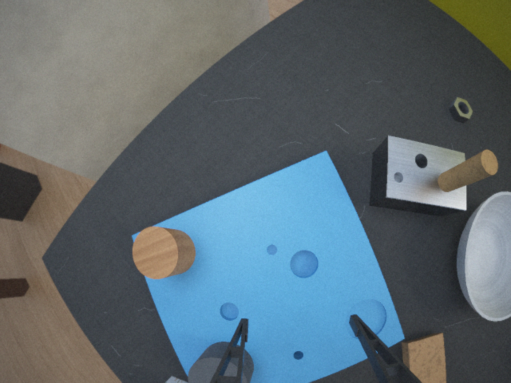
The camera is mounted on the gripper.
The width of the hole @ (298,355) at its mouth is 0.9 cm.
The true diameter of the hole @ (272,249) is 0.9 cm.
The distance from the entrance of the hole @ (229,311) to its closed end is 0.7 cm.
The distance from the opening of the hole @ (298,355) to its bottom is 1.3 cm.
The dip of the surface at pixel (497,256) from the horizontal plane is 5 degrees.
